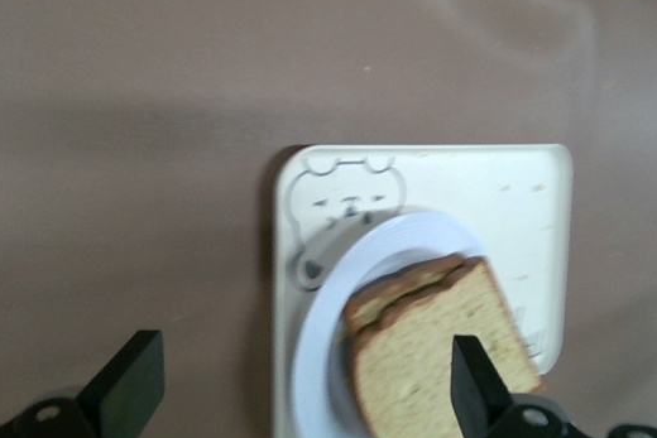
The bread @ [365, 306] sits 36.5 centimetres from the camera.
The TCP must translate sideways to align with the bread @ [365, 306], by 2.9 centimetres right.
